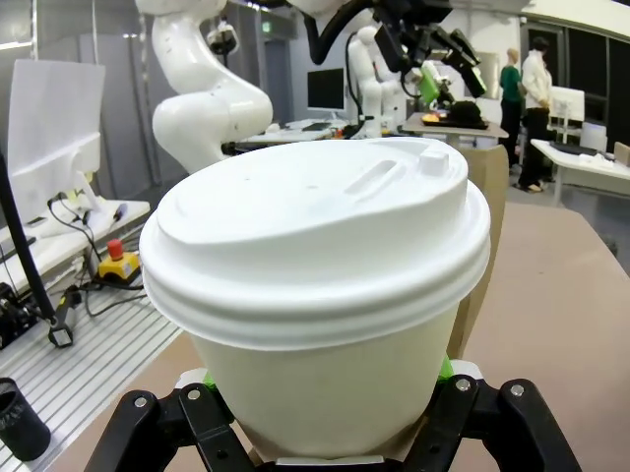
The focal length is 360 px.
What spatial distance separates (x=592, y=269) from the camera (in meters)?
0.45

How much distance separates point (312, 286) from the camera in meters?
0.06

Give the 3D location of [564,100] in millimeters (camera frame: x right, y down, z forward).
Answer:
(3373, -1942, 3744)

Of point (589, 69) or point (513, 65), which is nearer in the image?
point (513, 65)

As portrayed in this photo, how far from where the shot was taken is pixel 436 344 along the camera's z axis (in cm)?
8.1

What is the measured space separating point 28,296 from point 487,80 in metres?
6.60

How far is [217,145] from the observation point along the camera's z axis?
0.65 m

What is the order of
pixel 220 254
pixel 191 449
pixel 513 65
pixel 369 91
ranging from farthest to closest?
pixel 513 65 → pixel 369 91 → pixel 191 449 → pixel 220 254

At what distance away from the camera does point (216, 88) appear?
0.66 metres

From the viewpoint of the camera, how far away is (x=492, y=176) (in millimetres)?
146

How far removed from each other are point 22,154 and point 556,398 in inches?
38.29

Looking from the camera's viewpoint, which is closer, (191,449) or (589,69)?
(191,449)

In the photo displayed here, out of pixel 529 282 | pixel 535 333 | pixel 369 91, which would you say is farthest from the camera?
pixel 369 91

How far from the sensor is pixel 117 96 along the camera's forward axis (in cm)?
303.4

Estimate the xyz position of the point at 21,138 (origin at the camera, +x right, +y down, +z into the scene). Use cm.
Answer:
(-62.5, -22.6, 55.5)

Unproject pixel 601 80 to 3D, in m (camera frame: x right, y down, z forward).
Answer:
(5.137, -2.942, 4.424)

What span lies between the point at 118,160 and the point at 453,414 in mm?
3815

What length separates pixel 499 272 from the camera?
46.8 cm

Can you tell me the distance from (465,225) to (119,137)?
3834mm

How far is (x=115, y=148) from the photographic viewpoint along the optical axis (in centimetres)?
314.0

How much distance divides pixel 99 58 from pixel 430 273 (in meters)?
3.90

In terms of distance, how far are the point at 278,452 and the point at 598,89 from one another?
23.990ft

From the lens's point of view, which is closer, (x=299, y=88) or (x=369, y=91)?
(x=369, y=91)
